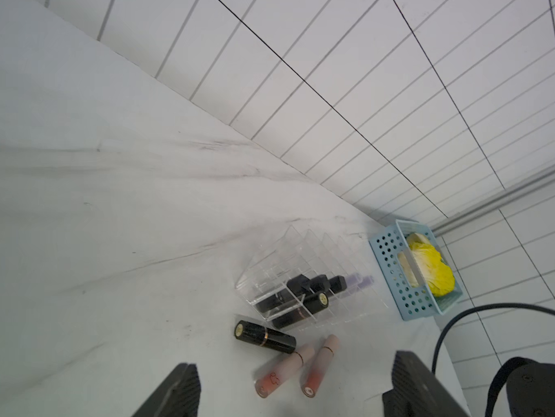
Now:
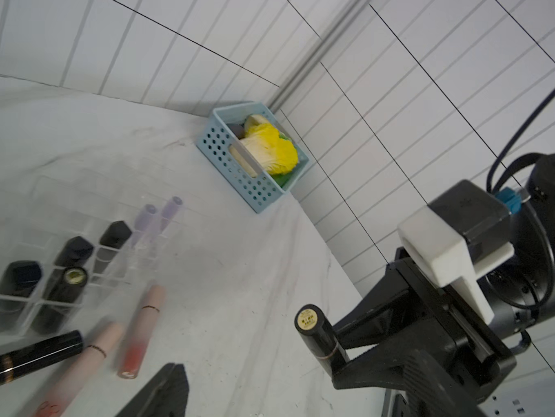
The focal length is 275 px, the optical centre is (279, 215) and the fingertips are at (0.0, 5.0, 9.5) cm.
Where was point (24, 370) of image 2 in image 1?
[269, 344]
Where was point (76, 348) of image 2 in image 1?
[292, 349]
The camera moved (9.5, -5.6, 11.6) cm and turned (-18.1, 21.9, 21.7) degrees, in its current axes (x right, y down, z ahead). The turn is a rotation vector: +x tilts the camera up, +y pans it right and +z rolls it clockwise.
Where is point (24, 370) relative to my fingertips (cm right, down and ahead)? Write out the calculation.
Same point in image 1: (269, 344)
Lens distortion: small
Corrected for the turn = (269, 344) rotated by (18.1, -21.9, -21.7) degrees = (198, 269)
Parallax in x = 198 - 24 = 174 px
Pixels from centre = 198 - 279 = -81 px
Depth = (focal length * move right - pixels from centre * move ahead) / parallax = (275 * 9.5 - (-81) * 11.6) / 174 = (2612.5 - (-939.6)) / 174 = 3552.1 / 174 = 20.4 cm
Right of the camera: about -19.1 cm
Down from the camera: about 10.7 cm
From the fingertips = (right, down, depth) - fingertips = (-19.1, 10.7, 20.4) - (0.0, 5.0, 9.5) = (-19.1, 5.7, 10.9) cm
Between the fingers? no
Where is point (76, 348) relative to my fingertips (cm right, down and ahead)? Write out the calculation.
Same point in image 1: (292, 349)
Lens distortion: small
Corrected for the turn = (292, 349) rotated by (18.1, -21.9, -21.7) degrees = (220, 262)
Parallax in x = 220 - 76 = 144 px
Pixels from centre = 220 - 279 = -59 px
Depth = (focal length * move right - pixels from centre * move ahead) / parallax = (275 * 9.5 - (-59) * 11.6) / 144 = (2612.5 - (-684.4)) / 144 = 3296.9 / 144 = 22.9 cm
Right of the camera: about -17.0 cm
Down from the camera: about 10.3 cm
From the fingertips = (right, down, depth) - fingertips = (-17.0, 10.3, 22.9) - (0.0, 5.0, 9.5) = (-17.0, 5.3, 13.4) cm
Between the fingers? no
